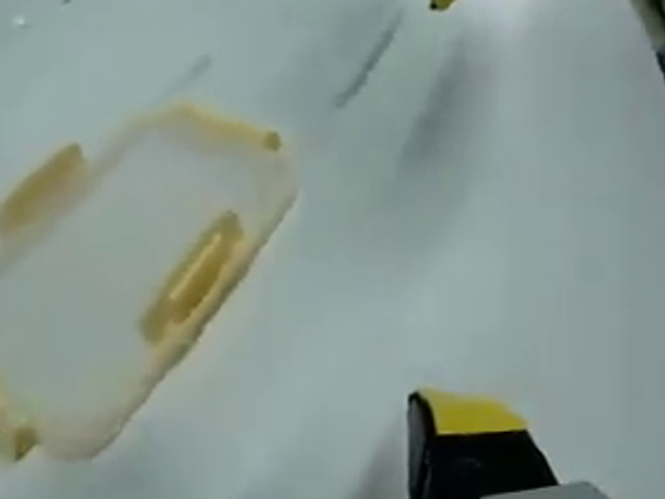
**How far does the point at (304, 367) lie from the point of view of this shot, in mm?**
176 mm

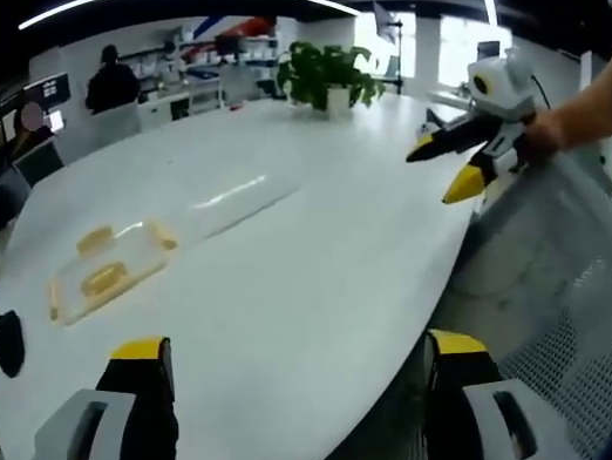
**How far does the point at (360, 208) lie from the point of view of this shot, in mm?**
347 mm

